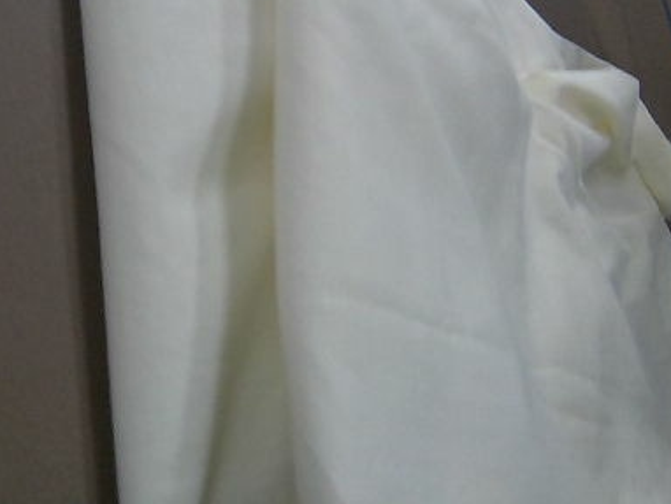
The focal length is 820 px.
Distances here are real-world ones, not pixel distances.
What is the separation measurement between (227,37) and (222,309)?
0.08 metres

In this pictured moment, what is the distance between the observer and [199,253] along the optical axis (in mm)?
201

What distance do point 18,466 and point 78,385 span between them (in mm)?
21

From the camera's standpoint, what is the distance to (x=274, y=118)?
224 mm

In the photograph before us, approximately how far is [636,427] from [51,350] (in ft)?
0.87

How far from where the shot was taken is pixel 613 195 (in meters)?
0.42

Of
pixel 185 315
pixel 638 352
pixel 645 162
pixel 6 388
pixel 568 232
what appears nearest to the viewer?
pixel 6 388

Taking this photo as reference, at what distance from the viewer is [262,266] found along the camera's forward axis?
21.5cm

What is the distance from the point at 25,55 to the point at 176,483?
0.11m

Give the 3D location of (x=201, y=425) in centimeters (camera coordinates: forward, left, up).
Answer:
(19.2, 3.1, -4.0)

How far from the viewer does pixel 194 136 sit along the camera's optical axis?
0.21m

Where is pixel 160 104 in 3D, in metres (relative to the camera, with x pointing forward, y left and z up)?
(0.202, 0.044, 0.037)

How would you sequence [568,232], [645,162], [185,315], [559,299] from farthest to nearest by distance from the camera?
1. [645,162]
2. [568,232]
3. [559,299]
4. [185,315]

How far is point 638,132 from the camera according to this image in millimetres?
442

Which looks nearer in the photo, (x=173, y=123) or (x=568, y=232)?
(x=173, y=123)

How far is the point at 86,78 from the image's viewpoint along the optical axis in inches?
7.81

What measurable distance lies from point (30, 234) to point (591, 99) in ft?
0.97

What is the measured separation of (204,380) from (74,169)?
5.9 centimetres

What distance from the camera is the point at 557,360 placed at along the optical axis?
0.32 m

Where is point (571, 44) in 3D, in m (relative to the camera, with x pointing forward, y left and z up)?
(0.424, -0.122, 0.107)

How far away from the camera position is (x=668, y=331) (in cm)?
43.0

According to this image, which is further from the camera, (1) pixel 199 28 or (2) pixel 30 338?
(1) pixel 199 28

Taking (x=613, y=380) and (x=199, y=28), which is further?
(x=613, y=380)
